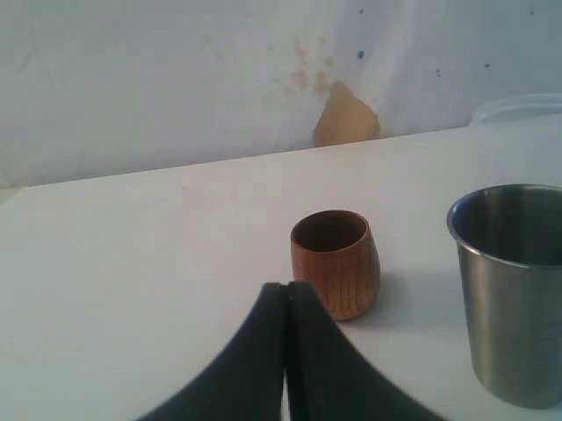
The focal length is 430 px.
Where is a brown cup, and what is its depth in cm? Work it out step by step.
Location: (335, 256)
Edge pixels: (325, 211), (346, 318)
Size in pixels = sqrt((346 - 325)^2 + (318 - 211)^2) = 109 px
Actual size ≈ 8.9 cm
Distance from the camera = focal length * actual size / size in pixels = 430 * 8.9 / 109 = 35.1 cm
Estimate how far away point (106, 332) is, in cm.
40.2
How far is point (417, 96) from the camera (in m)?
0.670
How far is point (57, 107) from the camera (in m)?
0.763
